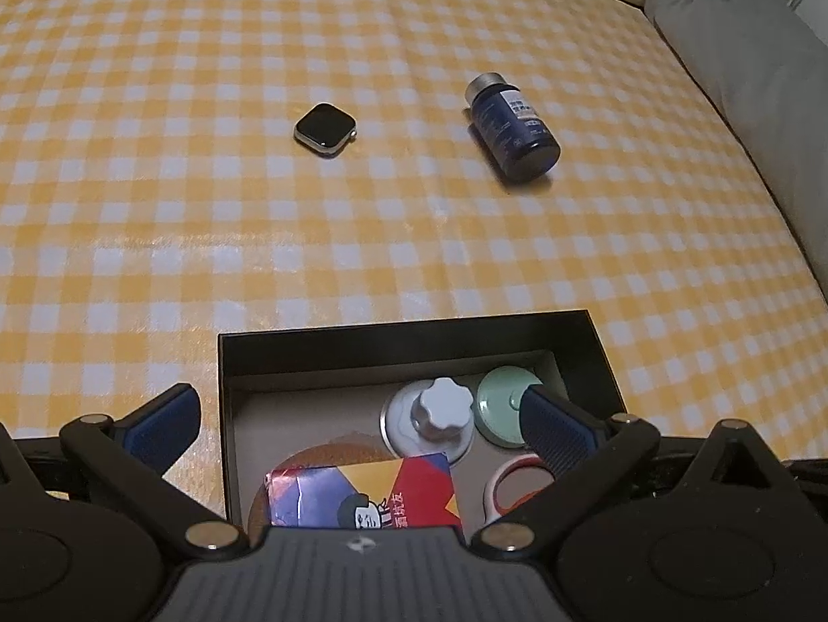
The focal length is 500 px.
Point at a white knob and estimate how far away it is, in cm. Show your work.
Location: (441, 408)
Edges: (418, 431), (467, 388)
Size in the image = √((467 - 418)² + (431 - 388)²) = 65 px
Real size ≈ 3.3 cm
Depth = focal length · real size / size in the image = 500 · 3.3 / 65 = 25.4 cm
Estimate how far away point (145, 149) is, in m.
0.337
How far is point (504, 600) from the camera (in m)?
0.048
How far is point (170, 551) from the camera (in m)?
0.061
